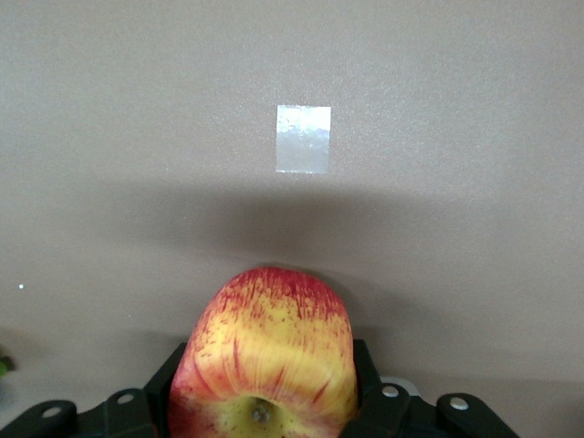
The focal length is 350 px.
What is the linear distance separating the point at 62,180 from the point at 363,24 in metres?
0.15

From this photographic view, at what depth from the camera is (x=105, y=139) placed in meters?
0.16

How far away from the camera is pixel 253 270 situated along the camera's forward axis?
0.15 m

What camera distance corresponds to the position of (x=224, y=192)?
0.16 meters

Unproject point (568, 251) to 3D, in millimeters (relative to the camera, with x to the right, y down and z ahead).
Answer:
(126, 13, 162)

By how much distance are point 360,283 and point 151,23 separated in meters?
0.15

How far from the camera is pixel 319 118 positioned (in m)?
0.16

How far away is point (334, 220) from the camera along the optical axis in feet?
0.54

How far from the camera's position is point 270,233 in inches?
6.52

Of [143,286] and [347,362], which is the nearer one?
[347,362]

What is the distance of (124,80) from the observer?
15.7 centimetres

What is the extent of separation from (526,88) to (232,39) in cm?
13.0

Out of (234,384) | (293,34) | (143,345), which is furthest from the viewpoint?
(143,345)

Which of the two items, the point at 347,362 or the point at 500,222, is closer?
the point at 347,362

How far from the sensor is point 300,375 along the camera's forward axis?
0.10 metres

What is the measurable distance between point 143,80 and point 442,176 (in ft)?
0.46

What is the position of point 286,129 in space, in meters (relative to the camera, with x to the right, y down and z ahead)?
(-0.004, -0.042, 0.158)
